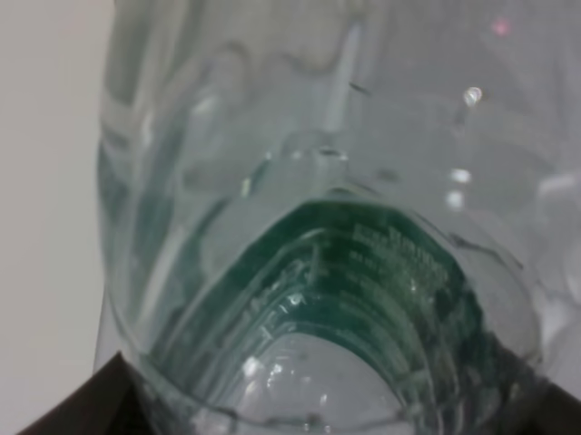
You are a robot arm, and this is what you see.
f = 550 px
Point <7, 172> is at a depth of 26.1 cm.
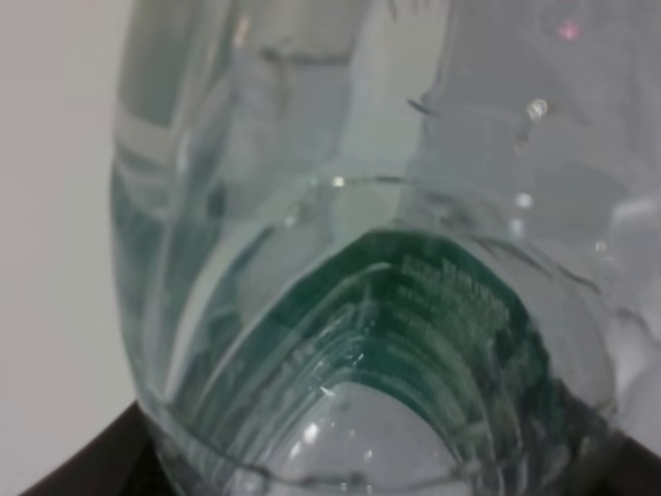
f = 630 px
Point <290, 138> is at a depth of 28.9 cm.
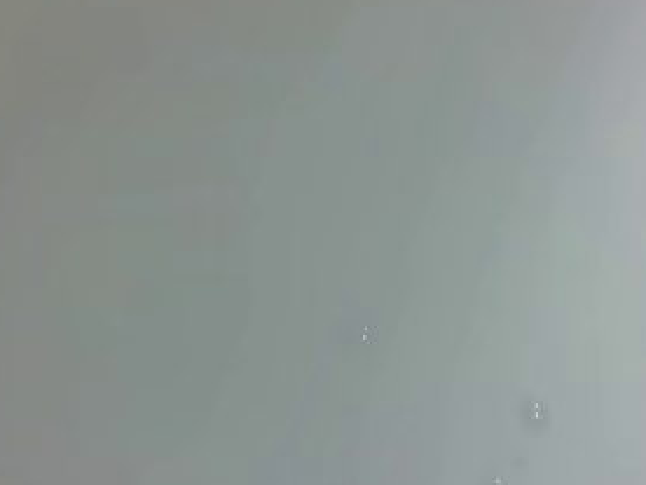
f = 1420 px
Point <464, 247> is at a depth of 40.9 cm.
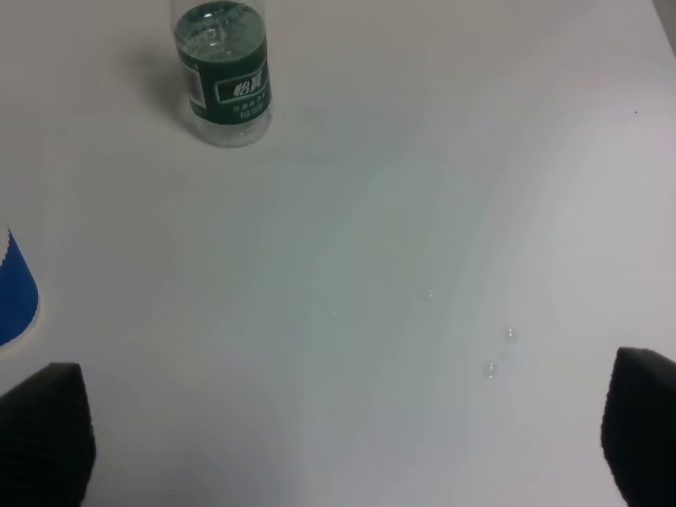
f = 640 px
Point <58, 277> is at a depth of 39.0 cm.
